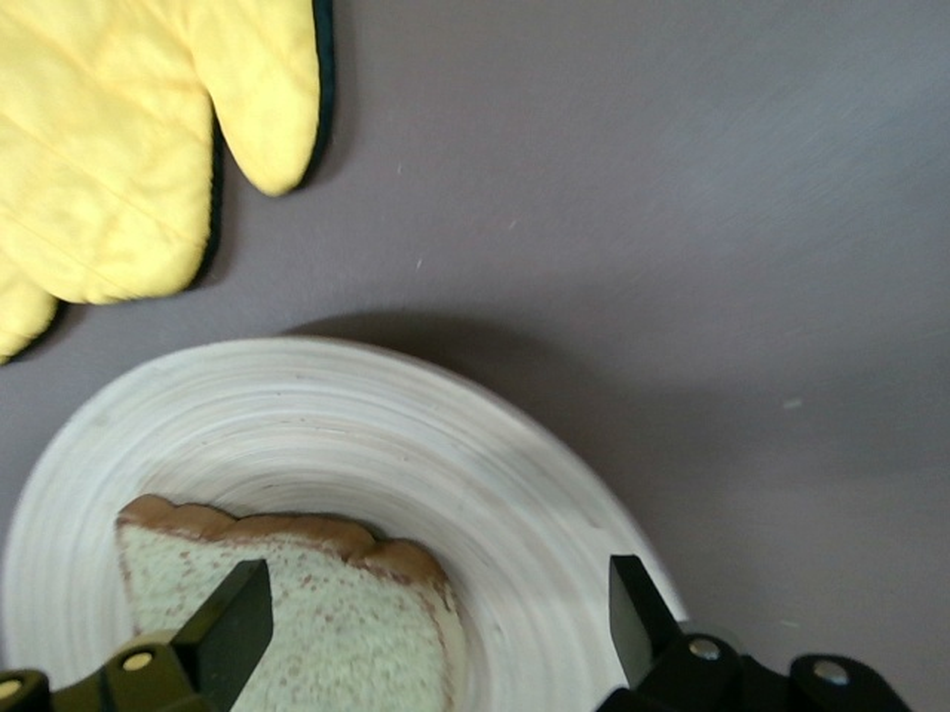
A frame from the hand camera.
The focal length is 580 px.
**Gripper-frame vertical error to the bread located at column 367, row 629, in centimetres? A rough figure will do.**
down: 5 centimetres

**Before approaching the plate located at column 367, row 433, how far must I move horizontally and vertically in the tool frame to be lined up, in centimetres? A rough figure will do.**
left: 3 centimetres and up: 3 centimetres

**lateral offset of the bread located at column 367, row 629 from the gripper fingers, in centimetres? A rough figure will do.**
left: 3 centimetres

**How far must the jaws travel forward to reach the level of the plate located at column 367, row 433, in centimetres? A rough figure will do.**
4 centimetres

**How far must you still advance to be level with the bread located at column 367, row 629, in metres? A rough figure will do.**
0.04 metres

